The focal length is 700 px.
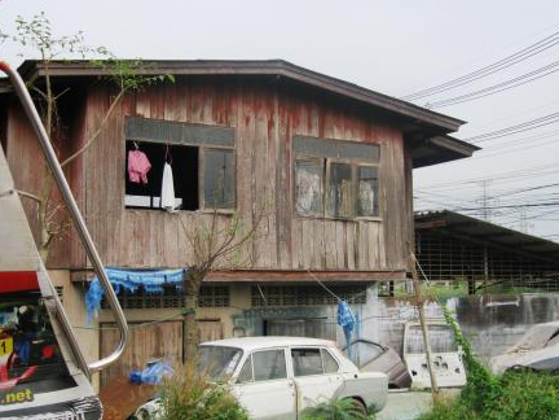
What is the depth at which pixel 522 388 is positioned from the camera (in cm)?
843

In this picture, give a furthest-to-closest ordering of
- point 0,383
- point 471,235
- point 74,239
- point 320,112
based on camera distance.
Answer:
point 471,235 → point 320,112 → point 74,239 → point 0,383

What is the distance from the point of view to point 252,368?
8.91 metres

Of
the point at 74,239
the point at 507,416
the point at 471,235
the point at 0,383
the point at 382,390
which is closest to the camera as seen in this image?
the point at 0,383

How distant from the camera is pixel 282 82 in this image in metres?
13.6

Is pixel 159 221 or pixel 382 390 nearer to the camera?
pixel 382 390

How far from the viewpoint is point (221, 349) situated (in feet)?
30.4

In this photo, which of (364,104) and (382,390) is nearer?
(382,390)

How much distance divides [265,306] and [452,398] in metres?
5.75

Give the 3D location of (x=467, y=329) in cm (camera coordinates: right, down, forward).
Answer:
(477, 303, 1739)

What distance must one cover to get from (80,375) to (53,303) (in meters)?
0.23

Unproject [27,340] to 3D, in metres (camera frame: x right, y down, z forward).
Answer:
(-0.75, 0.39, 2.10)

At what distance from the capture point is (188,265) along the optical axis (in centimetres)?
1205

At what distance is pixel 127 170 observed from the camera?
1209 centimetres

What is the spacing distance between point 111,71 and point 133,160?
60.1 inches

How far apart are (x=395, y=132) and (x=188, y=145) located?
475 centimetres

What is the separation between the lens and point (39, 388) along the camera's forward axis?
6.75ft

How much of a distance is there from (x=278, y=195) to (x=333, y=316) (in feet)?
10.9

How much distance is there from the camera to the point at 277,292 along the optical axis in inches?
564

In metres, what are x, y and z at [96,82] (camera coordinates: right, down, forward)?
(-3.04, -2.11, 11.79)

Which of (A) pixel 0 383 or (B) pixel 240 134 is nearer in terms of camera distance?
(A) pixel 0 383

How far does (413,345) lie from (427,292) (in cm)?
312

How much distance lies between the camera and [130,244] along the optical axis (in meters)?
11.8
